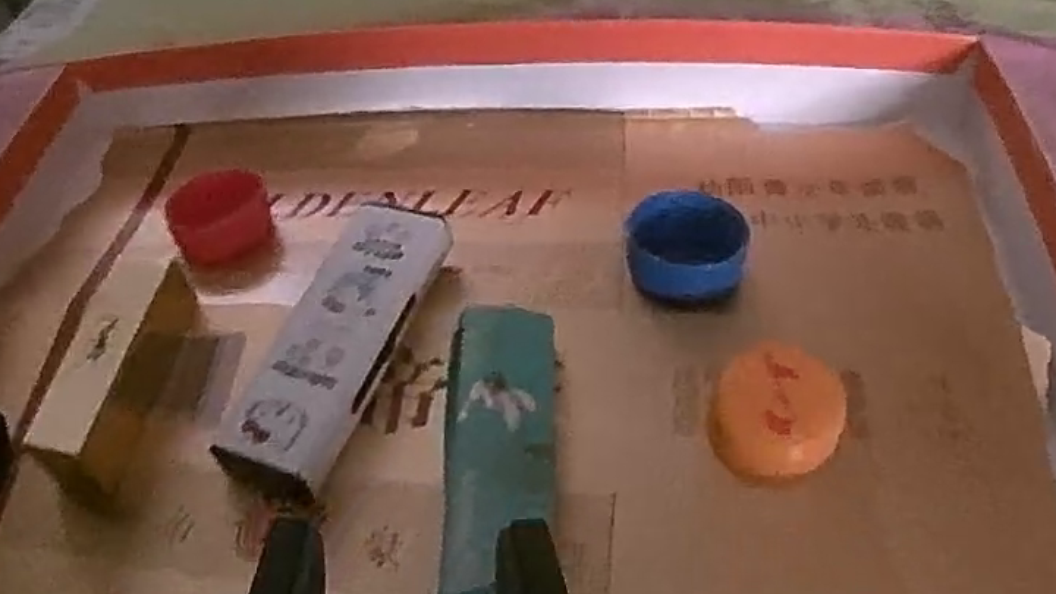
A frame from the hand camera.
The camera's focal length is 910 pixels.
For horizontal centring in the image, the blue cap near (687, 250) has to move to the left.
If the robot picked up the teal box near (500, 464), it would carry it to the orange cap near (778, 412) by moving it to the right in the frame.
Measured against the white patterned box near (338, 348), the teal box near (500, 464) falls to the right in the image.
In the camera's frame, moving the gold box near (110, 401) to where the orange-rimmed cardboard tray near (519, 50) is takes 10.2 cm right, 9.8 cm up and 5.9 cm forward.
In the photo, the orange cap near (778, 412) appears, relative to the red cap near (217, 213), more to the right.
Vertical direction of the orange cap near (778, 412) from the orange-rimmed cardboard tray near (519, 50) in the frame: down
